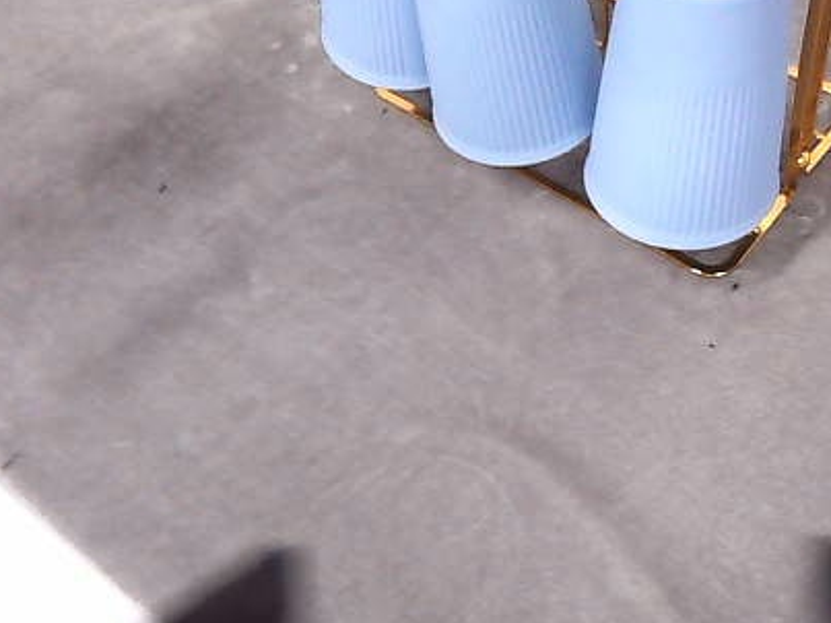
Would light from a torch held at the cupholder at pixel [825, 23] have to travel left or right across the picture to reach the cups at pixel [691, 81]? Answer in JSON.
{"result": "left"}
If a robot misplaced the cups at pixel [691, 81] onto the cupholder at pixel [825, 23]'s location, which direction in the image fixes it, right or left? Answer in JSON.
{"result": "left"}
